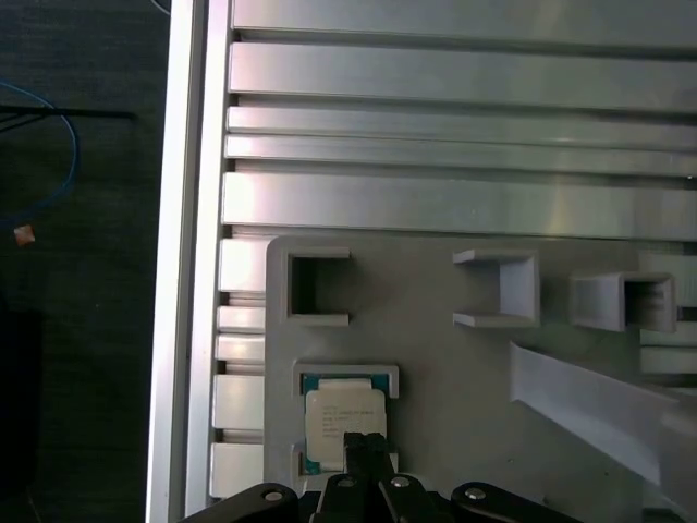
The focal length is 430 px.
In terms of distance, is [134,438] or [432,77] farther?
[134,438]

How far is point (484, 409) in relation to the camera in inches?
9.66

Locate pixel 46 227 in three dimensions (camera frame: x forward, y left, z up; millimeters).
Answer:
(1116, 793, 104)

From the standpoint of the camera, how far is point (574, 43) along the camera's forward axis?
26.0cm

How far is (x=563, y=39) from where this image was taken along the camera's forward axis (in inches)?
10.23

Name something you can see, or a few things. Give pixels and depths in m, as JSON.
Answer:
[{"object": "tray", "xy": [436, 372], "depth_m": 0.246}, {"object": "cpu", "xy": [345, 418], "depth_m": 0.228}]

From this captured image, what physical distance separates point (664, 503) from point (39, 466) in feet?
4.393

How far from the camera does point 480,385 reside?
246 millimetres

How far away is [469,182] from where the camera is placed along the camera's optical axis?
25.6 cm

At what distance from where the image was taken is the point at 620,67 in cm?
25.9

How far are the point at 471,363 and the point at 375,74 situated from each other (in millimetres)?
180

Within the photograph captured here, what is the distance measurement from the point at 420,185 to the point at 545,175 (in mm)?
75

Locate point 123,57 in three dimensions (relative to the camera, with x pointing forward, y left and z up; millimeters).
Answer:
(1130, 598, 556)

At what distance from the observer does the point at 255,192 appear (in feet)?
0.837

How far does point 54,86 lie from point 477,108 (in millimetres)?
1283

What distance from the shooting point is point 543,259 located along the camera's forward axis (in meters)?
0.250
